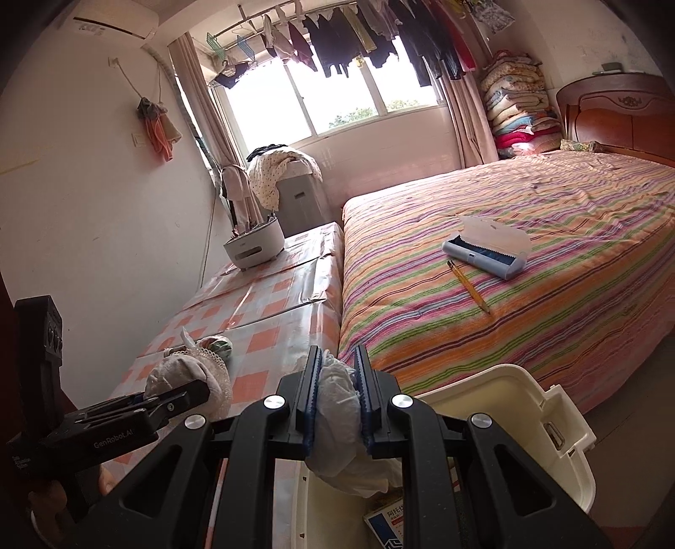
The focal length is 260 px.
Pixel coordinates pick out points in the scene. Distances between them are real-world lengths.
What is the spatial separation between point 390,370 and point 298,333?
0.167m

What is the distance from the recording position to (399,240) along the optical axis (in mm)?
577

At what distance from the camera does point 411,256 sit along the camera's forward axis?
18.62 inches

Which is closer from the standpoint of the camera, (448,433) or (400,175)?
(448,433)

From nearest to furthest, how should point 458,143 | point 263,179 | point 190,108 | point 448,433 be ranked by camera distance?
point 448,433 → point 190,108 → point 263,179 → point 458,143

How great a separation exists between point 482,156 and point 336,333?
2650 mm

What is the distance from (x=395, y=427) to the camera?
0.070 m

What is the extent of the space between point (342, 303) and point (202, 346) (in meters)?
0.283

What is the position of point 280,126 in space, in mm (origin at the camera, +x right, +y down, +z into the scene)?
(-600, -1701, 2330)

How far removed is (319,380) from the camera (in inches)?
3.82

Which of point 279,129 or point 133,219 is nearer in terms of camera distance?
point 133,219

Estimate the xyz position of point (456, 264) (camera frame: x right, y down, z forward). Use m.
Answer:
(0.187, -0.036, 0.379)

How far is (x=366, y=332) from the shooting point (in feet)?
1.136

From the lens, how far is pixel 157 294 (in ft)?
2.940

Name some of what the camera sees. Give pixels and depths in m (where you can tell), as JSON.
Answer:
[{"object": "cream bin", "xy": [561, 427]}, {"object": "crumpled white tissue", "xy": [337, 405], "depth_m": 0.088}]

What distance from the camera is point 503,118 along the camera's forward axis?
1.704 meters

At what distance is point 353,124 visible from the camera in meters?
2.316

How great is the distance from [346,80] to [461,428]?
303.4cm
